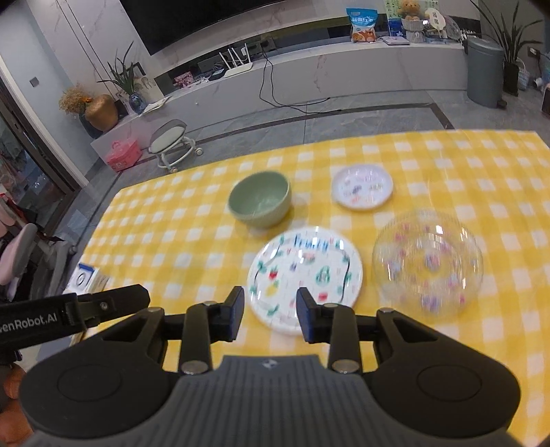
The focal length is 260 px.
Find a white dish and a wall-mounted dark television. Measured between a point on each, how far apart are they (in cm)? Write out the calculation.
White dish: pixel (314, 258), depth ≈ 33.3 cm
Wall-mounted dark television: pixel (161, 22), depth ≈ 119.7 cm
Offset in the image plane ≈ 166.7 cm
Depth offset = 119.7 - 33.3 = 86.4 cm
Straight-line distance = √(offset in the image plane² + depth offset²) = √(166.7² + 86.4²) = 187.8 cm
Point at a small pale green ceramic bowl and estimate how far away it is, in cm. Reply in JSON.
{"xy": [258, 202], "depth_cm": 41.2}
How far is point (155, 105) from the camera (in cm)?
166.0
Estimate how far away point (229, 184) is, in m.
0.502
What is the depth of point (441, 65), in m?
1.058
